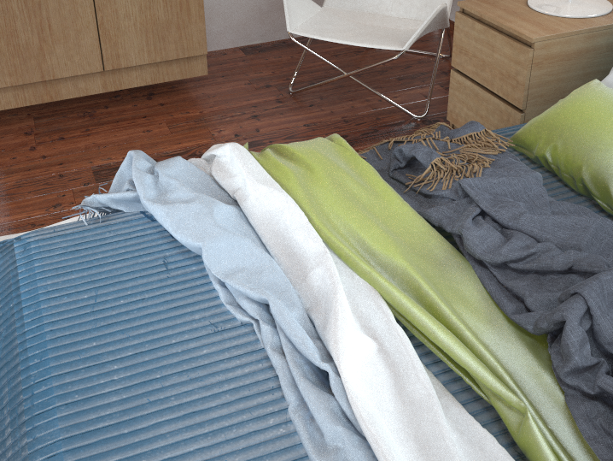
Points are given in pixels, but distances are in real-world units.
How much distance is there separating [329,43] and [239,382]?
8.60 feet

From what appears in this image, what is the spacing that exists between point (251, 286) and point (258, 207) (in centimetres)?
28

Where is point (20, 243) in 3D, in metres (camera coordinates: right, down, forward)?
(-0.71, 0.03, 1.84)

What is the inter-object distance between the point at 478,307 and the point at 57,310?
2.90 ft

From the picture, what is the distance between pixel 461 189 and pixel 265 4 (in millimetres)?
2213

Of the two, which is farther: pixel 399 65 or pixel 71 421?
pixel 399 65

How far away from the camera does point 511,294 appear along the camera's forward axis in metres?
1.55

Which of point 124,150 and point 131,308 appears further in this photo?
point 124,150

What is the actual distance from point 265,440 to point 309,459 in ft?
0.28

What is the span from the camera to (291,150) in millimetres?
2011

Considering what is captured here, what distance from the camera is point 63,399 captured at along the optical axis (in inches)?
56.0

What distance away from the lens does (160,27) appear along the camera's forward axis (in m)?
2.91

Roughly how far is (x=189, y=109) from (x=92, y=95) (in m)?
0.49

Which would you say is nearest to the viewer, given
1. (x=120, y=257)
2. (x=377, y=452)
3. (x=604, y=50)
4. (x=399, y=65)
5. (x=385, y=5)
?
(x=377, y=452)

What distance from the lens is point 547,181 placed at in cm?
205

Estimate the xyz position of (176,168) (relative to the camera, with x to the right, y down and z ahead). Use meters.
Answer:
(-0.34, -0.16, 1.95)

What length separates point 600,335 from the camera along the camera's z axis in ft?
4.37

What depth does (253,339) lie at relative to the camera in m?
1.56

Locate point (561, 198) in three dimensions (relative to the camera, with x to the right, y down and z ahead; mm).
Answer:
(657, -86, 1980)

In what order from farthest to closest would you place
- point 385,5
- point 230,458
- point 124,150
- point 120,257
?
point 385,5, point 124,150, point 120,257, point 230,458

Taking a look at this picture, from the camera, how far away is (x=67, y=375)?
57.9 inches

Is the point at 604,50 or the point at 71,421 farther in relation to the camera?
the point at 604,50

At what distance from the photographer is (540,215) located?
164cm
